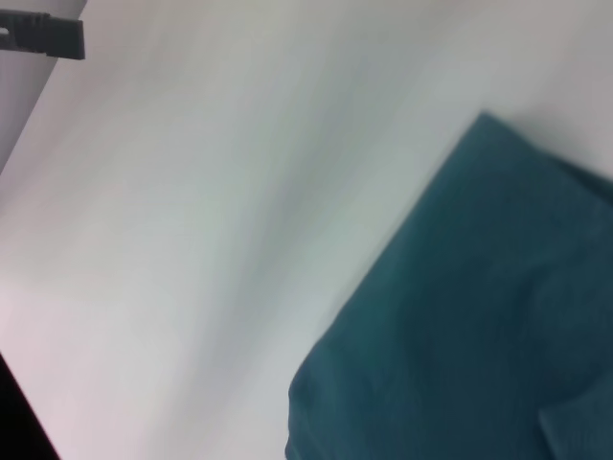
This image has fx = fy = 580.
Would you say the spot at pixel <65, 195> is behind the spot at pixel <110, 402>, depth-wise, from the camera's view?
yep
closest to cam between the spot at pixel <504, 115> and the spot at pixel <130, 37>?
spot at pixel <504, 115>
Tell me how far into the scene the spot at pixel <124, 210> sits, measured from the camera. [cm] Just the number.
52.8
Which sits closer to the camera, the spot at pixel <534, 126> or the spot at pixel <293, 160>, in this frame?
spot at pixel <534, 126>
